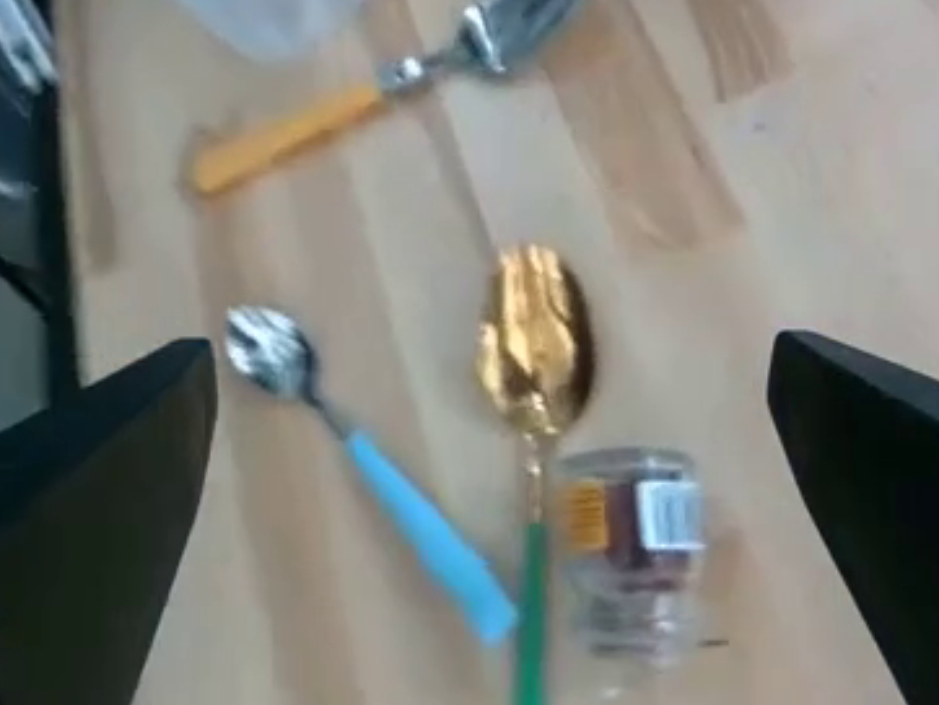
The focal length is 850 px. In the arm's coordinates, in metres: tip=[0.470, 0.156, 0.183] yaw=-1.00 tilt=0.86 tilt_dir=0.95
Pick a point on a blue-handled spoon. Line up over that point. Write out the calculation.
Blue-handled spoon: at (273, 358)
Where the gripper would land: (684, 507)
Error right in the image ≈ -0.146 m
Error up in the image ≈ 0.063 m
Image right, in the arm's axes = (cos(yaw), sin(yaw)) = (cos(-1.00), sin(-1.00)) = (0.540, -0.841)
Image up, in the arm's axes = (-sin(yaw), cos(yaw)) = (0.841, 0.540)
Move = error right × image right + error up × image up = -0.146 × (0.540, -0.841) + 0.063 × (0.841, 0.540) = (-0.026, 0.157) m
New position = tip + move = (0.470, 0.156) + (-0.026, 0.157) = (0.444, 0.313) m
Length of the move = √((-0.026)² + 0.157²) = 0.159 m
Lined up before the move (within 0.02 m)? 0.159 ≥ 0.02, so no
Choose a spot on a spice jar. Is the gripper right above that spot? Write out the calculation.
Spice jar: at (631, 493)
Where the gripper would land: (684, 507)
Error right in the image ≈ -0.013 m
Error up in the image ≈ 0.004 m
Image right, in the arm's axes = (cos(yaw), sin(yaw)) = (cos(-1.00), sin(-1.00)) = (0.540, -0.841)
Image up, in the arm's axes = (-sin(yaw), cos(yaw)) = (0.841, 0.540)
Move = error right × image right + error up × image up = -0.013 × (0.540, -0.841) + 0.004 × (0.841, 0.540) = (-0.004, 0.013) m
New position = tip + move = (0.470, 0.156) + (-0.004, 0.013) = (0.466, 0.169) m
Length of the move = √((-0.004)² + 0.013²) = 0.014 m
Lined up (within 0.02 m)? 0.014 < 0.02, so yes
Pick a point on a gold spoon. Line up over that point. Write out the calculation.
Gold spoon: at (533, 330)
Where the gripper would land: (684, 507)
Error right in the image ≈ -0.043 m
Error up in the image ≈ 0.059 m
Image right, in the arm's axes = (cos(yaw), sin(yaw)) = (cos(-1.00), sin(-1.00)) = (0.540, -0.841)
Image up, in the arm's axes = (-sin(yaw), cos(yaw)) = (0.841, 0.540)
Move = error right × image right + error up × image up = -0.043 × (0.540, -0.841) + 0.059 × (0.841, 0.540) = (0.026, 0.068) m
New position = tip + move = (0.470, 0.156) + (0.026, 0.068) = (0.496, 0.224) m
Length of the move = √(0.026² + 0.068²) = 0.073 m
Lined up before the move (within 0.02 m)? 0.073 ≥ 0.02, so no
